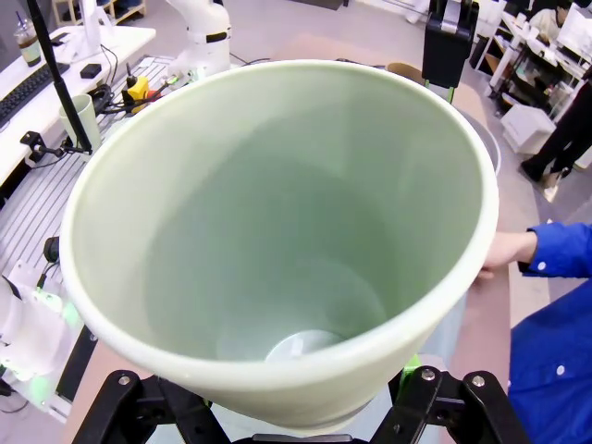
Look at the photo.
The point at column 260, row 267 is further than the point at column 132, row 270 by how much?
Roughly 5.5 cm.
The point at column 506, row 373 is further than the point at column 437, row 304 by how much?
Roughly 37.5 cm.
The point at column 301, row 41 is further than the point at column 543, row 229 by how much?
Roughly 43.0 cm.
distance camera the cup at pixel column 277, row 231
Somewhere near 14.2 cm.
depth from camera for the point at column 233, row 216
The point at column 233, row 216 sits about 13.1 cm away.
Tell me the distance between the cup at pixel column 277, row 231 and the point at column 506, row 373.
About 49.3 cm, straight-line.
